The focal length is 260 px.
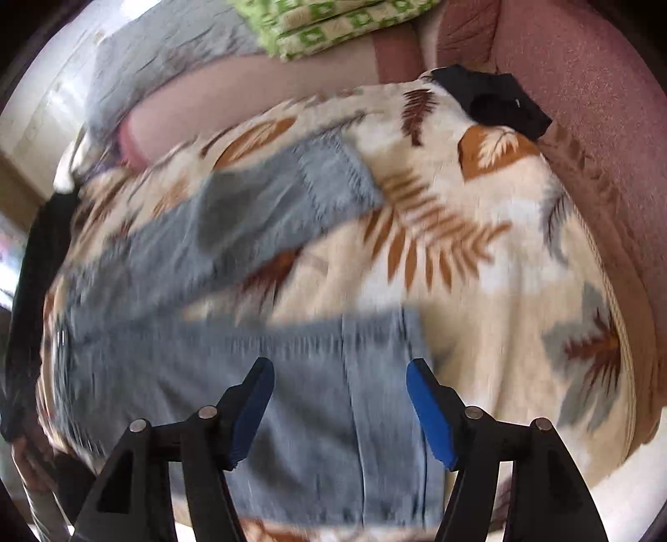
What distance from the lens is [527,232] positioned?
19.7 cm

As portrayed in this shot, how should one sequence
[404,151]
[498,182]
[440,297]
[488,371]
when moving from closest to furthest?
[488,371], [440,297], [498,182], [404,151]

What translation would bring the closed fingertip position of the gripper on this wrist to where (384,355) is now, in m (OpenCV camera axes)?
(0.030, 0.005, 0.037)

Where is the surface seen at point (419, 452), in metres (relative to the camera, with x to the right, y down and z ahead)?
(0.053, 0.102, 0.137)

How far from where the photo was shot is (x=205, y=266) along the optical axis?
24.6 centimetres

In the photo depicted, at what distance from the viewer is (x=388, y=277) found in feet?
0.691

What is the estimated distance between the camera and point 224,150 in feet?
1.205

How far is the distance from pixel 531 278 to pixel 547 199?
11.3 centimetres

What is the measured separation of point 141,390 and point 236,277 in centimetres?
16.1

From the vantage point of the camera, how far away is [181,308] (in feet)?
0.786

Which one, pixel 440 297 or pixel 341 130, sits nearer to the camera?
pixel 440 297

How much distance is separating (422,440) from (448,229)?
181 millimetres

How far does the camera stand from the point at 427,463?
5.24 inches

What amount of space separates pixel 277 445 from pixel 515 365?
187 millimetres

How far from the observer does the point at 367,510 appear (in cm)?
12.8

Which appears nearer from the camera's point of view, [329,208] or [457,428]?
[457,428]

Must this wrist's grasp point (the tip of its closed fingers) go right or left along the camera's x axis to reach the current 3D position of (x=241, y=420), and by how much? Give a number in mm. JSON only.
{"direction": "left", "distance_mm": 32}

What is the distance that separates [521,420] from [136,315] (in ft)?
1.299

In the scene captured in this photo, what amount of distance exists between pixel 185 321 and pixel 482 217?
12.29 inches

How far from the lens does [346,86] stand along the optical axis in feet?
1.307

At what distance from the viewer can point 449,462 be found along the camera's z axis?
60mm

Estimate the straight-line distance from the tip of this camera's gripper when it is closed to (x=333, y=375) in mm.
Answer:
47

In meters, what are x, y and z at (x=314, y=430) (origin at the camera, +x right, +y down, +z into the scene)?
(-0.016, 0.095, 0.160)

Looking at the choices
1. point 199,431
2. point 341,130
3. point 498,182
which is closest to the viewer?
point 199,431

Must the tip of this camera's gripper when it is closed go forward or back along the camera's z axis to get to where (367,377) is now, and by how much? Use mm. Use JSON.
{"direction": "forward", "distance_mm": 36}

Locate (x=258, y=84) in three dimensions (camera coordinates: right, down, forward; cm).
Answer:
(-16.7, -43.6, 38.2)

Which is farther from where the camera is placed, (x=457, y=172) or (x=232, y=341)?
(x=457, y=172)
